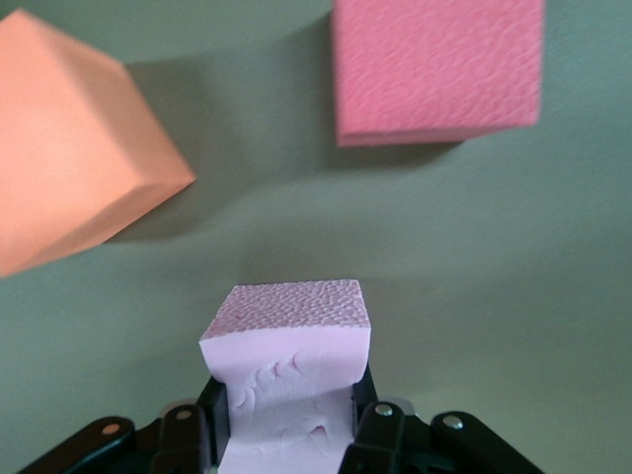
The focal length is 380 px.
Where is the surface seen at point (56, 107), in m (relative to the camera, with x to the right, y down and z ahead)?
(-0.083, -0.042, 0.120)

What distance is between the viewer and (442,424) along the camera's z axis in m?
0.106

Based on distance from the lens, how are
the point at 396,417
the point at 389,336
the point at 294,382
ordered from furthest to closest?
1. the point at 389,336
2. the point at 294,382
3. the point at 396,417

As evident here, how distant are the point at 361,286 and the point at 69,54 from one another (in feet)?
0.486

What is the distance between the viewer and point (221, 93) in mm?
173

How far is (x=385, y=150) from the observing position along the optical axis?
0.176 metres

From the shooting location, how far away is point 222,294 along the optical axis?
0.620 feet

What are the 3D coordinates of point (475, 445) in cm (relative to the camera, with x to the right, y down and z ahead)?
(4.0, 5.3, 9.7)

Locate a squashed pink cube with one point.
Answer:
[289, 381]

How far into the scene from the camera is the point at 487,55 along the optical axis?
4.43 inches

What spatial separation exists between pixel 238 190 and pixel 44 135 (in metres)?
0.078

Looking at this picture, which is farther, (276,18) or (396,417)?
(276,18)

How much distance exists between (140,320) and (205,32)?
14.1 cm

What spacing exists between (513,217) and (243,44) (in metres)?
0.148

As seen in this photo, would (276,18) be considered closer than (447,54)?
No

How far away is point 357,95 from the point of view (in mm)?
116

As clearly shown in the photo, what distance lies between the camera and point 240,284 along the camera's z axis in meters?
0.188

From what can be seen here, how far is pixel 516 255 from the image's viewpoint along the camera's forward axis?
0.602ft
